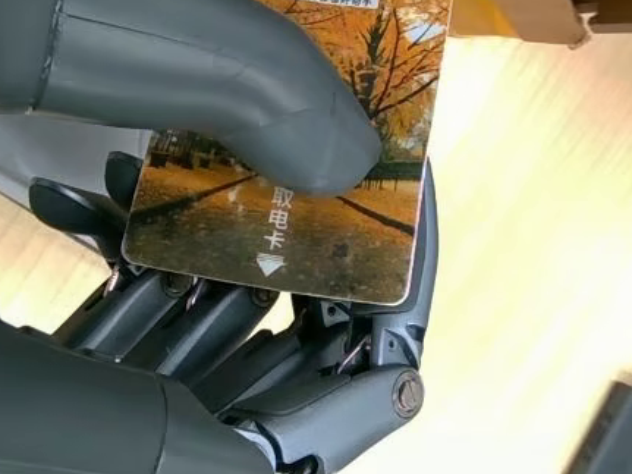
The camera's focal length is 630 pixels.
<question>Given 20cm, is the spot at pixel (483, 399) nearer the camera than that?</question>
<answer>No</answer>
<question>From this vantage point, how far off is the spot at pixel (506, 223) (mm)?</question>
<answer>It's about 325mm away.</answer>
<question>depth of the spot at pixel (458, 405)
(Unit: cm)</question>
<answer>About 33.8cm from the camera.</answer>
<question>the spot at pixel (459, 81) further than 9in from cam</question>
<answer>Yes</answer>
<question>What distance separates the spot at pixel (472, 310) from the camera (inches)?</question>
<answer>The camera is 12.9in from the spot at pixel (472, 310).</answer>
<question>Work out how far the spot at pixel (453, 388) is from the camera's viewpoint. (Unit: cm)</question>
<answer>Roughly 33.5cm from the viewpoint.</answer>
